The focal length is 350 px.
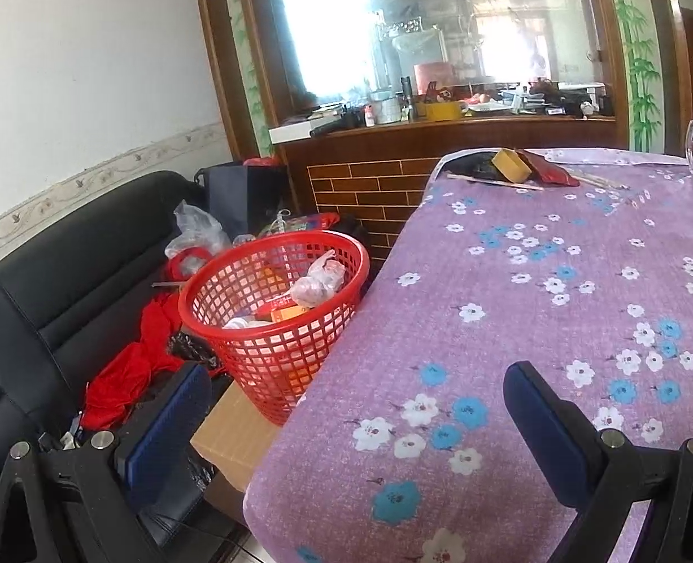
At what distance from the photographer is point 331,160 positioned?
1.193 meters

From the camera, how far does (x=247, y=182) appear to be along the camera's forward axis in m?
1.129

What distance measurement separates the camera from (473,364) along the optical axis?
242 millimetres

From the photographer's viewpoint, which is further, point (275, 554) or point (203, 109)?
point (203, 109)

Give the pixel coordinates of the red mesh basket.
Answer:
(275, 321)

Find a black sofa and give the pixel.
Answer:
[21, 326]

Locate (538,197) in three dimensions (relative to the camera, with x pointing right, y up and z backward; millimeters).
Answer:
(316, 135, -496)

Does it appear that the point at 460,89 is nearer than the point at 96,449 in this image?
No

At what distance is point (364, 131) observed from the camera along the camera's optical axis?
1062 millimetres

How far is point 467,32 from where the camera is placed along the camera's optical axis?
2.913 ft

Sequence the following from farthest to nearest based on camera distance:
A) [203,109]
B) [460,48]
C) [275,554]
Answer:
[203,109] > [460,48] > [275,554]

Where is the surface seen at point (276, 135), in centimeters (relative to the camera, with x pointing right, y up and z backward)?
(-26.9, 54.8, -121.5)

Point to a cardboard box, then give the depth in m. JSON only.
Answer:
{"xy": [232, 436], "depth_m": 0.389}

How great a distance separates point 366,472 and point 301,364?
0.507 feet

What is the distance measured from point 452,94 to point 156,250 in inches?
44.66

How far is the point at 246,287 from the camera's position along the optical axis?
432 mm

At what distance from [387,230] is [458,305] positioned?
943mm

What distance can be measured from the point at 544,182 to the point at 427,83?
70.1cm

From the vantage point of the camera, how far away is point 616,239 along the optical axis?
13.24 inches

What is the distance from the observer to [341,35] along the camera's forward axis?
1.106 metres
